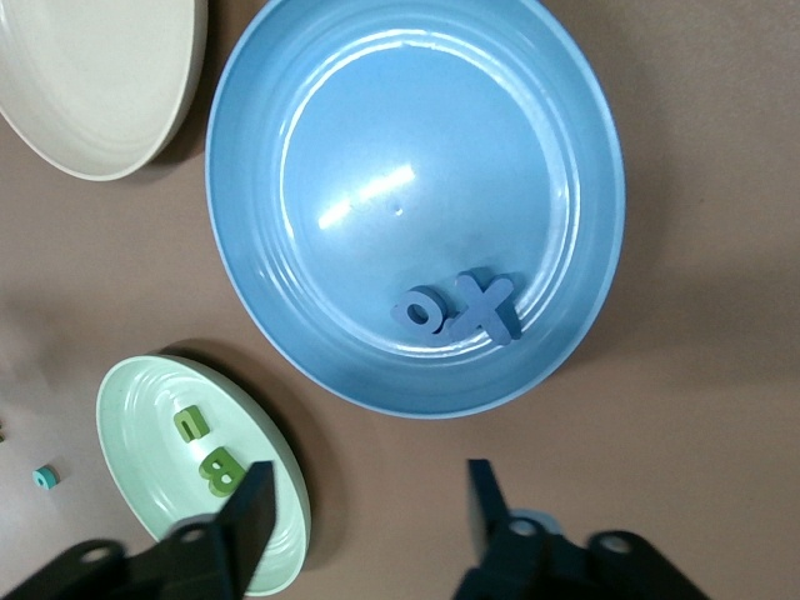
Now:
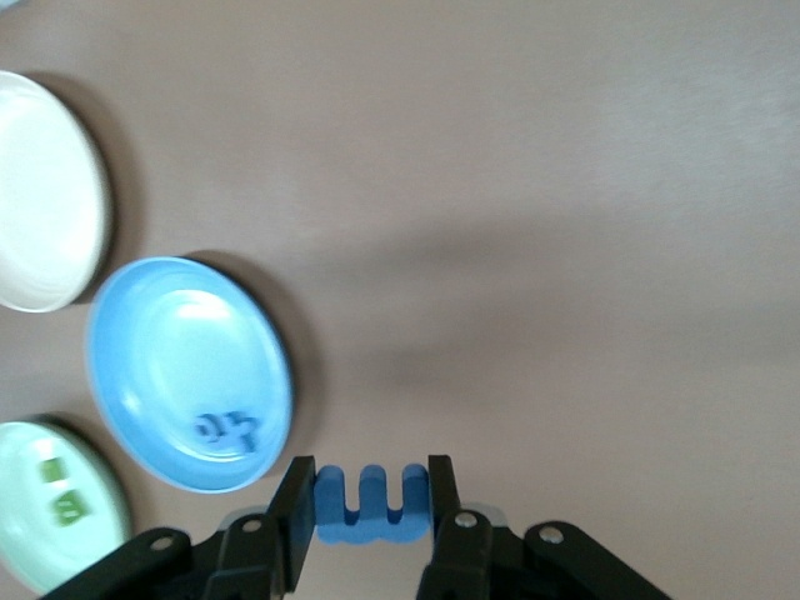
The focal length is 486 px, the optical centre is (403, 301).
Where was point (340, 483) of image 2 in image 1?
moved
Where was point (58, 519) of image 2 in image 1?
[214, 487]
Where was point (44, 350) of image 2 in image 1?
[152, 251]
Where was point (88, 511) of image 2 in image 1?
hidden
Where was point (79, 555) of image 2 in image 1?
hidden
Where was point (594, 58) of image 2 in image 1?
out of view
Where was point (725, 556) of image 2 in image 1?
out of view
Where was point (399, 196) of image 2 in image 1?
out of view
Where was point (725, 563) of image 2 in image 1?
out of view
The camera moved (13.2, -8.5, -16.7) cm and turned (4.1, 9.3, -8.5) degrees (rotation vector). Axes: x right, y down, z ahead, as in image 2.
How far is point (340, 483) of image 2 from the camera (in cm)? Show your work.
Match in image 1: it moved, so can't triangulate
Estimated depth ≈ 15.0 cm
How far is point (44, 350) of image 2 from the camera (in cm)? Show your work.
Match in image 1: (152, 251)
Lens distortion: small
Corrected for the turn = (152, 251) rotated by (-4.1, -9.3, 8.5) degrees = (54, 236)
Parallax in y = 236 − 350 = -114 px
Pixels from centre = 236 − 301 = -65 px
Depth = (focal length × move down − pixels from centre × move ahead) ÷ parallax = (486 × (-8.5) − (-65) × (-16.7)) ÷ (-114) = (-4131 − 1085.5) ÷ (-114) = -5216.5 ÷ (-114) = 45.8 cm
